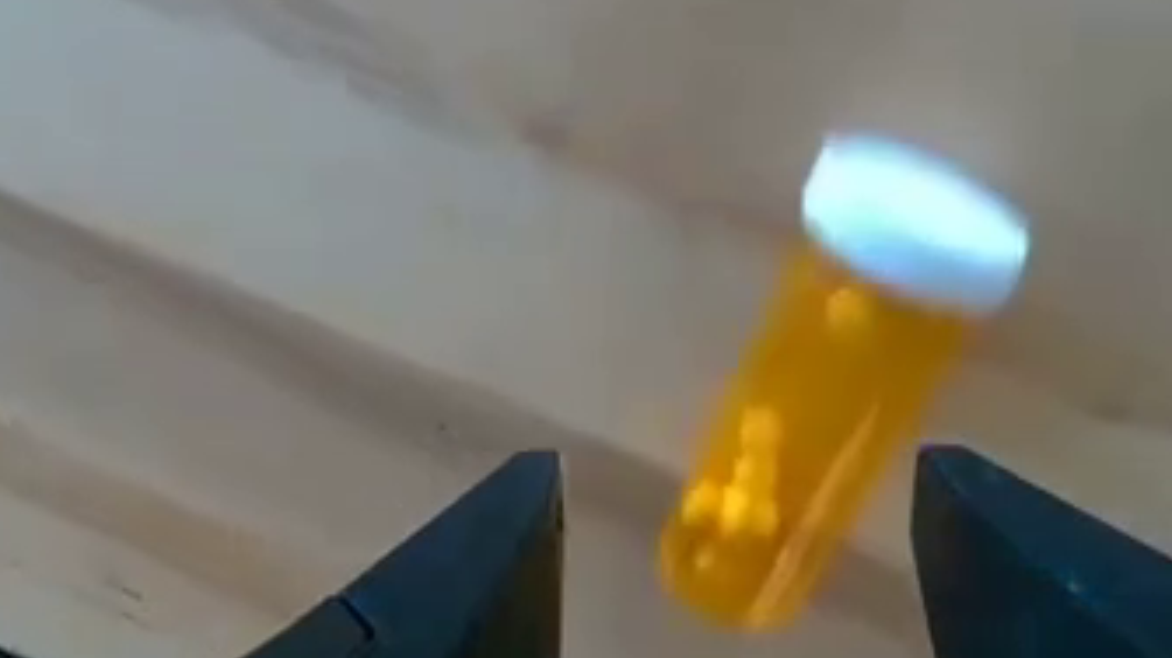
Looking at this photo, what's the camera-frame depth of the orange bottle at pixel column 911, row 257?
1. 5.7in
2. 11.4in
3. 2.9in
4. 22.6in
1
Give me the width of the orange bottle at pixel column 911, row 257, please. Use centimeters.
2.6cm
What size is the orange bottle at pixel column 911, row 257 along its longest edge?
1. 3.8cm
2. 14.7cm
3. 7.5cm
3
